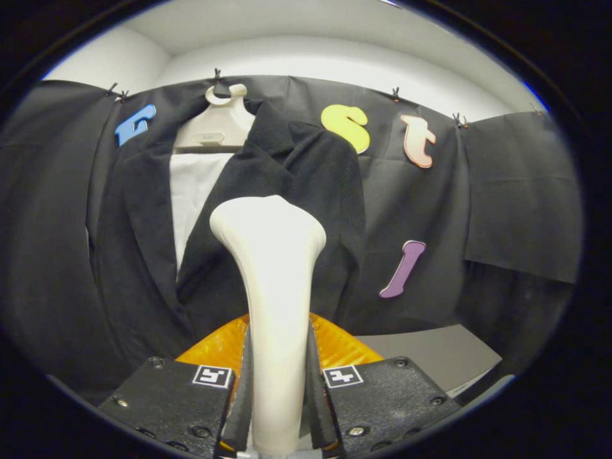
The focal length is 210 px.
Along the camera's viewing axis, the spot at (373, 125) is 69 centimeters out.
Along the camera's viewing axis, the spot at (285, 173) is 23 centimeters out.
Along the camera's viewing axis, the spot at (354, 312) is 76 centimeters out.
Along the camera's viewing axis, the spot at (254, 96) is 65 centimeters out.
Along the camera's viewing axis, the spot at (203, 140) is 23 centimeters out.
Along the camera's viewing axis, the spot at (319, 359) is 8 centimeters out.
